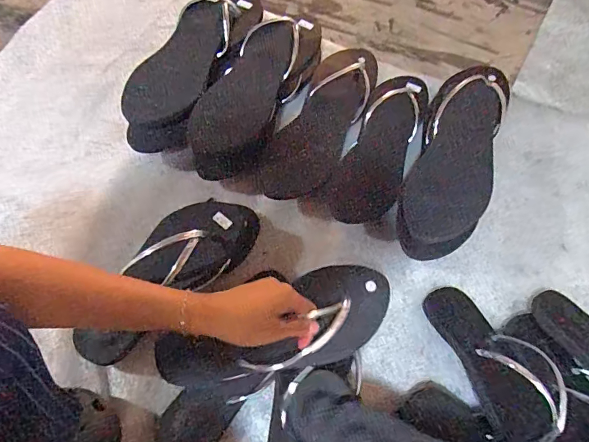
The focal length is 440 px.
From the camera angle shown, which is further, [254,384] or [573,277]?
[573,277]

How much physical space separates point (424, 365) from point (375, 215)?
0.686 ft

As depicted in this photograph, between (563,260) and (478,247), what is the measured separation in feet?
0.395

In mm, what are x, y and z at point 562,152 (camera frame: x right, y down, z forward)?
(419, -107, 689)

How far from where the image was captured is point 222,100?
64.1 cm

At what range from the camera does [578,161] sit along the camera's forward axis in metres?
0.684

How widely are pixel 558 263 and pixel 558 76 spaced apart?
1.162 feet

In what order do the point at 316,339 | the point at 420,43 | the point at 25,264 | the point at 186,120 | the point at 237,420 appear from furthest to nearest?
the point at 420,43 → the point at 186,120 → the point at 237,420 → the point at 316,339 → the point at 25,264

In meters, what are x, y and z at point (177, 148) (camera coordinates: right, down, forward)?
(-0.170, -0.105, 0.638)

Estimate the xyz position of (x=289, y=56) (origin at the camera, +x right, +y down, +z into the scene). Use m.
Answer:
(-0.007, -0.247, 0.662)

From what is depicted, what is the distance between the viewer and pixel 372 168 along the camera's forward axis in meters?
0.653

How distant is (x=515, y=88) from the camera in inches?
29.12

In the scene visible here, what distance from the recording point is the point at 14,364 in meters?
0.331

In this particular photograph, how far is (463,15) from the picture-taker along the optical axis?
83.9 cm

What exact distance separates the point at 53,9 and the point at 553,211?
0.872 metres

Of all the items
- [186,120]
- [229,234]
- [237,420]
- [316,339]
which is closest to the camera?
[316,339]

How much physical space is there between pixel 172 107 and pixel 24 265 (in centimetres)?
34.4

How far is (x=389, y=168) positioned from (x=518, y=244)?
0.682ft

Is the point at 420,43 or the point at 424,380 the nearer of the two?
the point at 424,380

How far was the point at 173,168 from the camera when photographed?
64.0cm

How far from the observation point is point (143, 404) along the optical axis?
1.679ft

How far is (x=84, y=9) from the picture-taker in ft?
2.491
